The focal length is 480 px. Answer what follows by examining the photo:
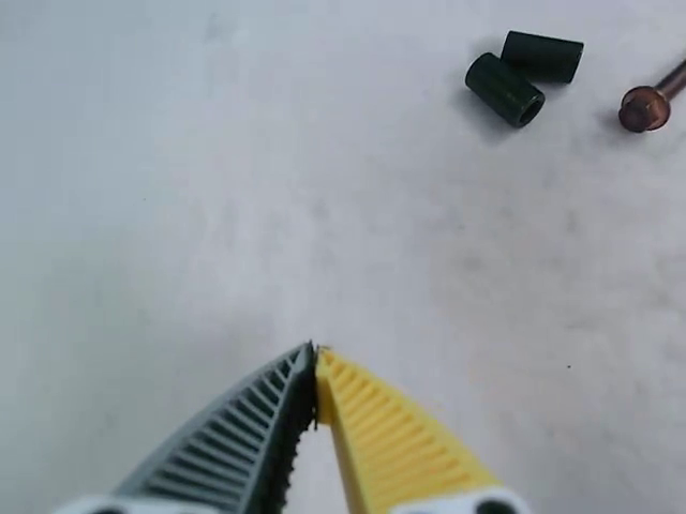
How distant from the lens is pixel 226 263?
0.680 feet

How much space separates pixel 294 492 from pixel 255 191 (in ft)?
0.410

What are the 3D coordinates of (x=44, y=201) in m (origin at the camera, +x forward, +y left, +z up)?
(0.233, 0.144, 0.027)

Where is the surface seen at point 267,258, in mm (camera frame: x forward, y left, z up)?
(206, 33, 0)

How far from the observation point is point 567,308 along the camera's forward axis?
18.0 cm

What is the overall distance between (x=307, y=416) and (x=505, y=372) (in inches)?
3.55

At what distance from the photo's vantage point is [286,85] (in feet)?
0.786

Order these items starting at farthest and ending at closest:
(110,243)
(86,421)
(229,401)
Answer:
(110,243), (86,421), (229,401)

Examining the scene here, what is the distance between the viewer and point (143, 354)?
0.196m

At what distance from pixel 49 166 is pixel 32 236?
0.038 meters

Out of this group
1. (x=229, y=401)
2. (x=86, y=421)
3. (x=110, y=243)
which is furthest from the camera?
(x=110, y=243)

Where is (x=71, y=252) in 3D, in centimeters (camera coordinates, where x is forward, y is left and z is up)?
(22.0, 12.4, 0.3)

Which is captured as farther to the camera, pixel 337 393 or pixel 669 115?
pixel 669 115

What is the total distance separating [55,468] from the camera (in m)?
0.182

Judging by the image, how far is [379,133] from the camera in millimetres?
221

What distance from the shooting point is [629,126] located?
0.660ft

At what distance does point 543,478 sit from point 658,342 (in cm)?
6.3

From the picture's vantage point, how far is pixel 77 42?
272 millimetres

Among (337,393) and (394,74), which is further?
(394,74)

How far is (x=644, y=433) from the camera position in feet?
0.529

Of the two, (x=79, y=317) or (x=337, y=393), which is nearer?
(x=337, y=393)

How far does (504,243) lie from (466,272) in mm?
19

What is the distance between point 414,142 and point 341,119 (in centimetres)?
3.7
